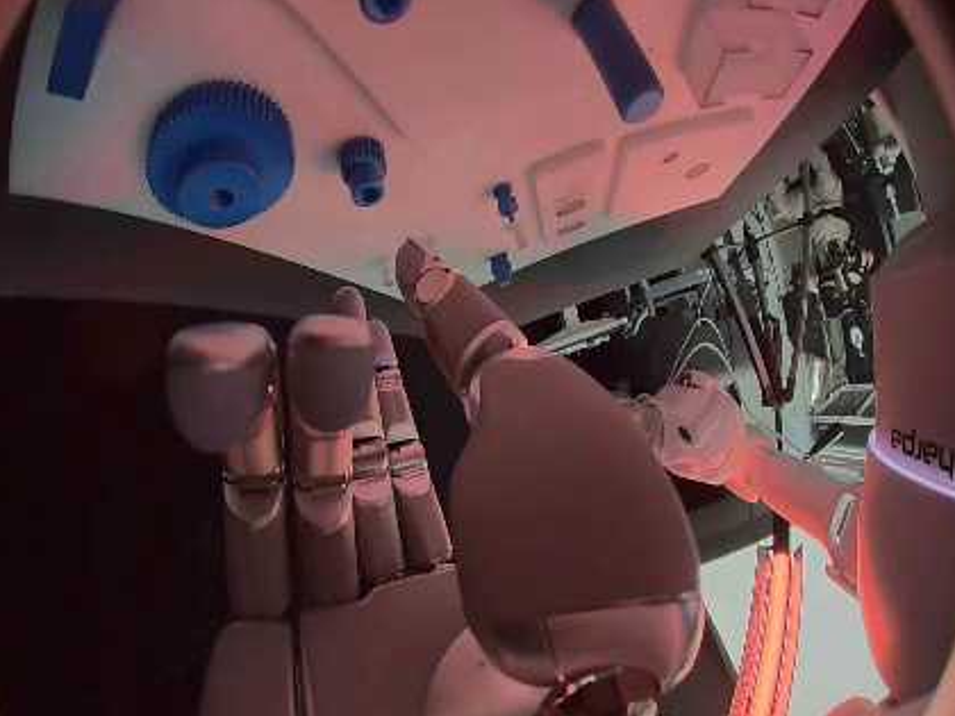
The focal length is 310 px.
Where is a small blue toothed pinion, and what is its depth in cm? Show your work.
Location: (364, 169)
Edge pixels: (362, 139), (362, 205)
Size in the image = 205 - 139 = 66 px
Actual size ≈ 2.5 cm
Depth = focal length × actual size / size in the image = 310 × 2.5 / 66 = 11.7 cm
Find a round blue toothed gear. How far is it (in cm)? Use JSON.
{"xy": [219, 151], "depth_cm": 7.5}
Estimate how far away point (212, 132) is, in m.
0.071
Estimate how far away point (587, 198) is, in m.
0.209
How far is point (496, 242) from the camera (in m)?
0.260
